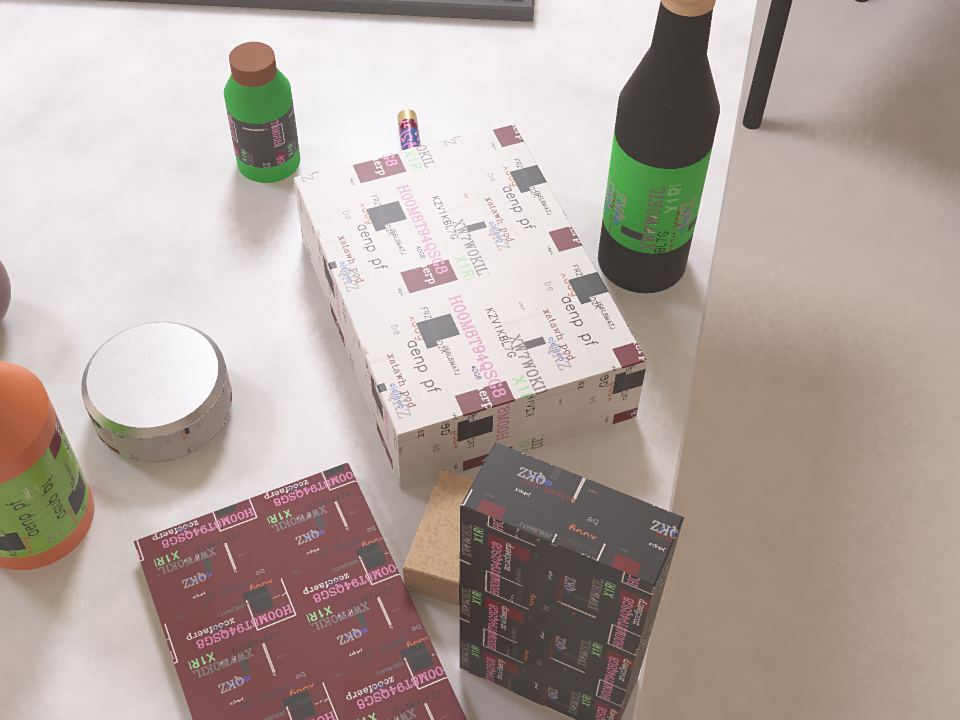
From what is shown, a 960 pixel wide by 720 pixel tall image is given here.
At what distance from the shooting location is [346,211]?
2.644 ft

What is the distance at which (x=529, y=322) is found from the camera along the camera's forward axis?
75.5 centimetres

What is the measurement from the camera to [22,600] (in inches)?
27.90

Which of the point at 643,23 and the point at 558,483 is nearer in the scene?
the point at 558,483

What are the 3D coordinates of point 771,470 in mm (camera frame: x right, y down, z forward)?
(361, 137, 1586)

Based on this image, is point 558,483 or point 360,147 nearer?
point 558,483

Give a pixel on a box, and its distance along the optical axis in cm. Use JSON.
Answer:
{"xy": [438, 542], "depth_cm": 70.3}

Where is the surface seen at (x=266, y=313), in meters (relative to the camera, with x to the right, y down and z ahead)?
(-0.139, -0.030, 0.832)

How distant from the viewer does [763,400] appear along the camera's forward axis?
164.9 centimetres

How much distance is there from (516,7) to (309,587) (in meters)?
0.514

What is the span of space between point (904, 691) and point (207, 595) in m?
0.978

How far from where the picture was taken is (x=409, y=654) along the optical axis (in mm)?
680

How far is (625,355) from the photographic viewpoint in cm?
74.1

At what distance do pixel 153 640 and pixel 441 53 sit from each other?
20.00 inches

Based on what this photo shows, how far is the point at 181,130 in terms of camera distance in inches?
36.70

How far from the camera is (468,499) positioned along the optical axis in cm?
55.0

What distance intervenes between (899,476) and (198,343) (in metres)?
1.076

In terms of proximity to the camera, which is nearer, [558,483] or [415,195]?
[558,483]
